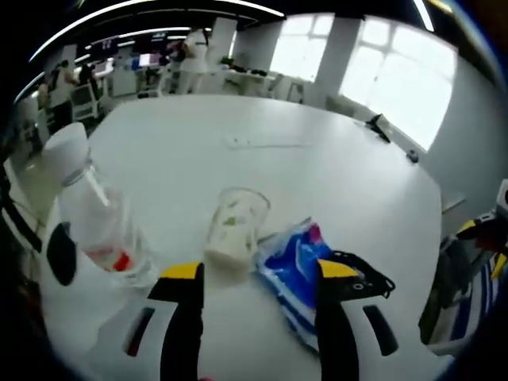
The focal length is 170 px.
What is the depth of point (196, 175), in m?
0.30
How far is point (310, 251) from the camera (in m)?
0.20
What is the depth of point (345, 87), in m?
2.21
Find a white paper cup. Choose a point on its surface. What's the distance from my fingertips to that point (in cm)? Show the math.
Where the fingertips would meet: at (256, 255), depth ≈ 12.4 cm
White paper cup: at (240, 213), depth ≈ 18.1 cm
Forward = object depth - fingertip depth = 18.1 - 12.4 = 5.7 cm
Right of the fingertips ≈ -1.8 cm
Down from the fingertips ≈ -2.5 cm
Distance = √(forward² + right² + down²) = √(5.7² + (-1.8)² + (-2.5)²) = 6.5 cm
